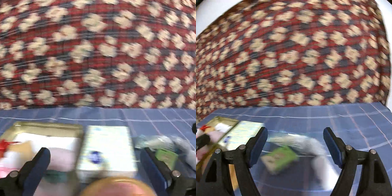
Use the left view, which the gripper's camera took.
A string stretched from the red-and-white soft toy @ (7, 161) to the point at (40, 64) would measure 0.35 m.
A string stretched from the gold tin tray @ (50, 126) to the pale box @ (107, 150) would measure 0.16 m.
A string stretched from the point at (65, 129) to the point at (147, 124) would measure 0.28 m.
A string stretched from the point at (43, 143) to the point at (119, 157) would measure 0.19 m.
